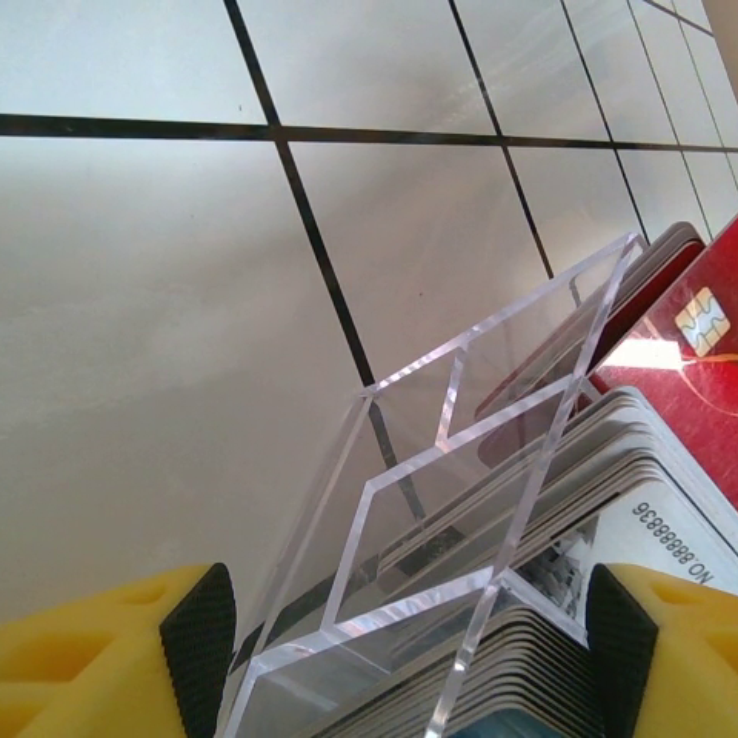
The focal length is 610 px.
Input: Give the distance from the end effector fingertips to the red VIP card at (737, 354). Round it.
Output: 7 centimeters
